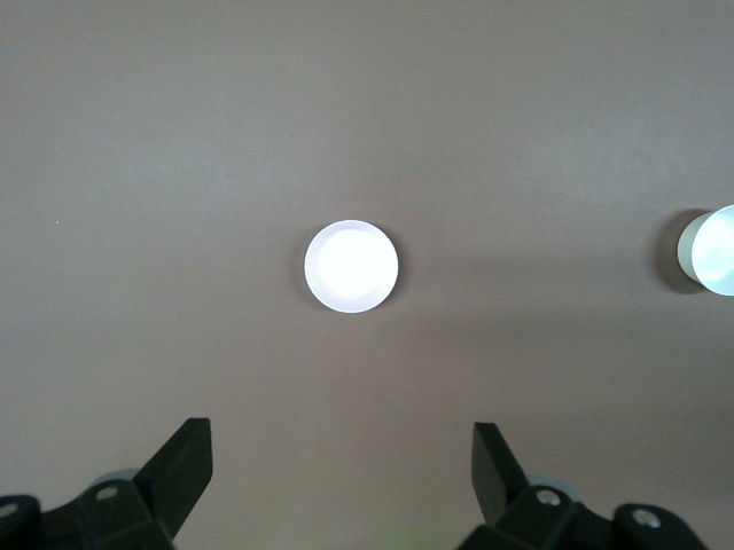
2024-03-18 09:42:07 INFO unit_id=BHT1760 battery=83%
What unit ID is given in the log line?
BHT1760

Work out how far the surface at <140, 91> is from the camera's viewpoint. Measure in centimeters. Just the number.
57.7

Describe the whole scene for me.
A plain grey-beige surface fills most of the view, with bright white round objects on it and soft shadows beside them. Dark gripper fingers reach in from the bottom corners.

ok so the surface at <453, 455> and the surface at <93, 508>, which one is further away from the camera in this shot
surface at <453, 455>

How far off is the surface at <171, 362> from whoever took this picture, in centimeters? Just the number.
62.7

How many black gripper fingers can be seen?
There are two black gripper fingers.

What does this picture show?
It shows a robot gripper's view of a plain surface with bright, round white objects on it.

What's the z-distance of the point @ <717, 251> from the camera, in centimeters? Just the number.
57.7

